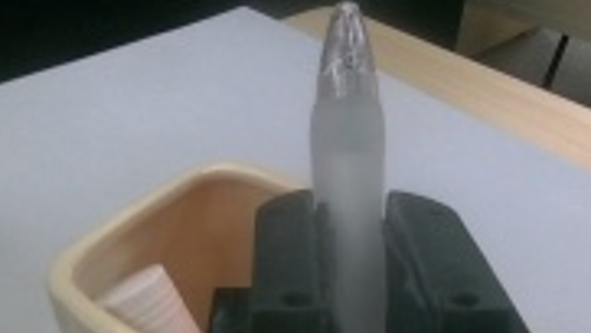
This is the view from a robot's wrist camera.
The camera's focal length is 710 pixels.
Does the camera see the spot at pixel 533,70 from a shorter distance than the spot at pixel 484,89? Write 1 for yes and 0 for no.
0

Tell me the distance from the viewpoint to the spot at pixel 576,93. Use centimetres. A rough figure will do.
188

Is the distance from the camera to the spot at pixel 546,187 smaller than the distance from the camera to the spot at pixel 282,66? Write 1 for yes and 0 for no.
1

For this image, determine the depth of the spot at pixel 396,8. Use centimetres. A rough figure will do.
136

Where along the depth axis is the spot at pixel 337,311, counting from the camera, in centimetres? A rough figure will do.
9

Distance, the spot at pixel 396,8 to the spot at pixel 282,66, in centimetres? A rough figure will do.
87

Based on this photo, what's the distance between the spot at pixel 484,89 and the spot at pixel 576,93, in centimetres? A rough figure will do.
146

